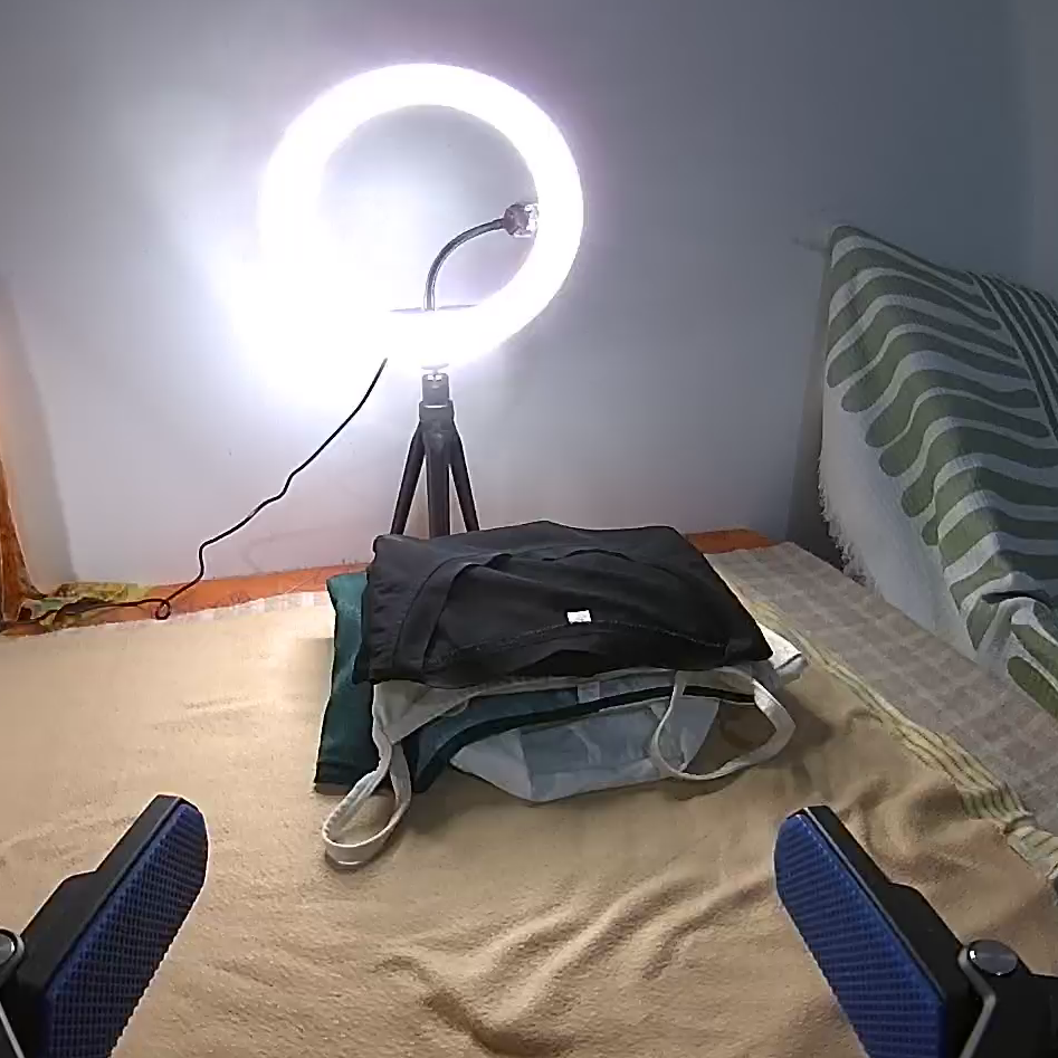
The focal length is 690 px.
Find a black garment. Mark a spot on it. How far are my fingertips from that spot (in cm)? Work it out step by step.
Where the fingertips would meet: pixel (491, 799), depth ≈ 12.9 cm
Black garment: pixel (540, 598), depth ≈ 40.5 cm
Forward = object depth - fingertip depth = 40.5 - 12.9 = 27.6 cm
Right of the fingertips ≈ 3.1 cm
Down from the fingertips ≈ -4.3 cm
Straight-line distance = sqrt(forward^2 + right^2 + down^2) = sqrt(27.6^2 + 3.1^2 + (-4.3)^2) = 28.1 cm
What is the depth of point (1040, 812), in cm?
32.4
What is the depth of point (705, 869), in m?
0.311
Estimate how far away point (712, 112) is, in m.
0.559
